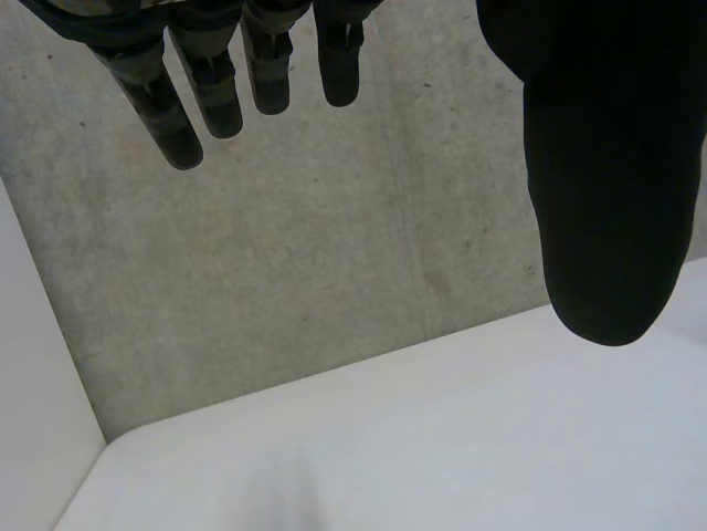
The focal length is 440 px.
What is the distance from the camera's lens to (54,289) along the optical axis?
0.649m

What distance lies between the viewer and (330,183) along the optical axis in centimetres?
69.9

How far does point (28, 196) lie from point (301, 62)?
0.446m

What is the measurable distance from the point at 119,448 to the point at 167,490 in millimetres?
180

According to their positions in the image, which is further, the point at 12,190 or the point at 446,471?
the point at 12,190

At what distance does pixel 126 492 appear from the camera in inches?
21.07

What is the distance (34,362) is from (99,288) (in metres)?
0.136

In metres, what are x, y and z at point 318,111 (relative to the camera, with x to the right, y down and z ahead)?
(-0.056, -0.247, 0.676)

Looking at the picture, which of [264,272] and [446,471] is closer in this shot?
[446,471]

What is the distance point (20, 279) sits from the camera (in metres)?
0.594

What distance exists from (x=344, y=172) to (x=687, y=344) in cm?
54.1

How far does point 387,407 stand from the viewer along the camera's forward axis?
1.949 ft

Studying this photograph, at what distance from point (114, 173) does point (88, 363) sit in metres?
0.299

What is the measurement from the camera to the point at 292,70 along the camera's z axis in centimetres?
66.1

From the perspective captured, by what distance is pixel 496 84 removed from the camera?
723mm

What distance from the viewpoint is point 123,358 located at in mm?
684

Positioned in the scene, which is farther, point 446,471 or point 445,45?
point 445,45

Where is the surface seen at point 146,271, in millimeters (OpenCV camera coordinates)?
(-322, 4, 669)

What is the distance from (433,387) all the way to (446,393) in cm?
2.8

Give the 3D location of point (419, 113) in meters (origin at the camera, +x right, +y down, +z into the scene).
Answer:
(0.106, -0.254, 0.707)

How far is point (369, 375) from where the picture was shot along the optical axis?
0.696 metres
